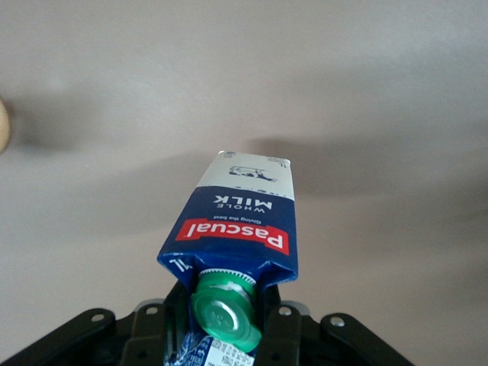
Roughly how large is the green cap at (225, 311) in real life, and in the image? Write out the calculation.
Physical span ≈ 3.4 cm
Edges: (220, 269), (229, 343)
Span in pixels = √((229 − 220)² + (343 − 269)²) = 75 px
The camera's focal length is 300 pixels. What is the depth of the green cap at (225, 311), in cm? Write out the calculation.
Depth = focal length × physical span ÷ span in pixels = 300 × 3.4 ÷ 75 = 13.6 cm
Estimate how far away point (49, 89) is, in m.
0.382
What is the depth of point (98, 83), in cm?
37.8
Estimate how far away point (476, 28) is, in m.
0.351
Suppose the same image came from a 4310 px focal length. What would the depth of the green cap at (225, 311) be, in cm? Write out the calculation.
Depth = focal length × physical span ÷ span in pixels = 4310 × 3.4 ÷ 75 = 195.4 cm
